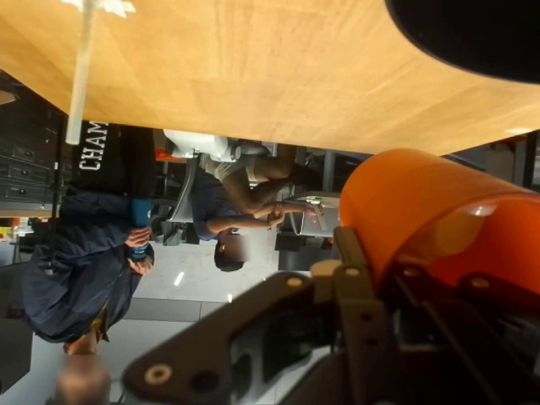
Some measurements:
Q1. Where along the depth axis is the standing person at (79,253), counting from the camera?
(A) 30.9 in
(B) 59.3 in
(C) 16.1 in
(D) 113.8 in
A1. B

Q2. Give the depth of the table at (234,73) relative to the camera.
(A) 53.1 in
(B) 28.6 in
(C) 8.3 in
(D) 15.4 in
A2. D

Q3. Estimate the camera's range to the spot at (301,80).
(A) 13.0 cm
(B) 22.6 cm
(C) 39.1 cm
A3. C

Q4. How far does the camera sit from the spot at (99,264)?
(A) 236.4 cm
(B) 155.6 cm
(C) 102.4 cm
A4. B

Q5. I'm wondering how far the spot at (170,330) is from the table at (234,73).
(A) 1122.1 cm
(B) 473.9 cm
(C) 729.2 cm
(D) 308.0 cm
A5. B

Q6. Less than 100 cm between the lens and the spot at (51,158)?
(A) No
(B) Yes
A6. A

